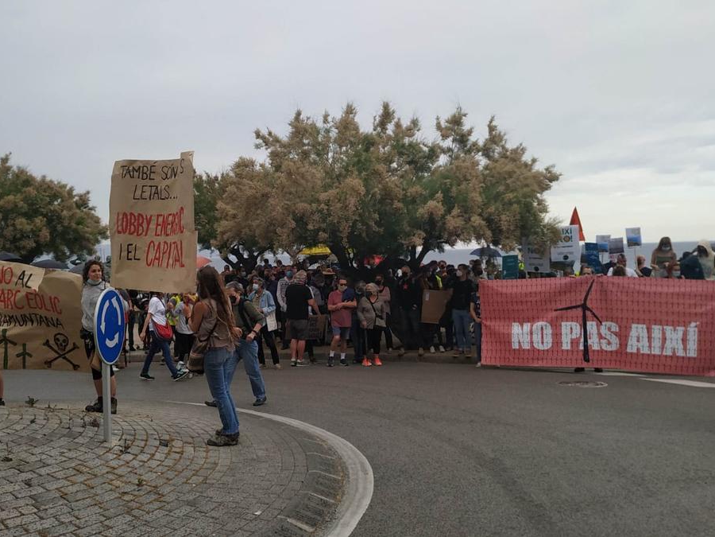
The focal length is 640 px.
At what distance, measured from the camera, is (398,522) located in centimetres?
450

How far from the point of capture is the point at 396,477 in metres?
5.50

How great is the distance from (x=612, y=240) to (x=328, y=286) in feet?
35.3

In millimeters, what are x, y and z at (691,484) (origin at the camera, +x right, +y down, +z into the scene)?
(2644, 1708, 5262)

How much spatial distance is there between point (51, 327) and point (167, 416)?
67.1 inches

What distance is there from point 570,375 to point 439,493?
22.7 ft

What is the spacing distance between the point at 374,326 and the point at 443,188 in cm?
388

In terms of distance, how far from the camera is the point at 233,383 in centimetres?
1088

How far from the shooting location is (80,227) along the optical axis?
108ft

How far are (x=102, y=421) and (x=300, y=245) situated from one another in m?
9.42

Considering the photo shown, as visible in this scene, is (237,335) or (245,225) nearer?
(237,335)

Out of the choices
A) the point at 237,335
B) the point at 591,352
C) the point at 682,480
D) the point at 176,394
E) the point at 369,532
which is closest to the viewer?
the point at 369,532

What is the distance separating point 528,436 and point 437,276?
27.6 feet

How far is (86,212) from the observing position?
34.6 metres

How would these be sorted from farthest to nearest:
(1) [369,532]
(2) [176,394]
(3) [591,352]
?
(3) [591,352] → (2) [176,394] → (1) [369,532]

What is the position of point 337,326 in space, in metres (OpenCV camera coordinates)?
(-0.43, 1.22, 13.50)

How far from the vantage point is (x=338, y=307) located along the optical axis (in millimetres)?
13343

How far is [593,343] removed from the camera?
12.0 meters

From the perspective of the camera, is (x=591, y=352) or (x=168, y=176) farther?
(x=591, y=352)

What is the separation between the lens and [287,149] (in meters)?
16.0

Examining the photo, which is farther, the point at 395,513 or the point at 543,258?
the point at 543,258

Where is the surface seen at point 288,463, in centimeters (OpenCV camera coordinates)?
(-62, 175, 578)

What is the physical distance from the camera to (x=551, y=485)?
17.2 ft
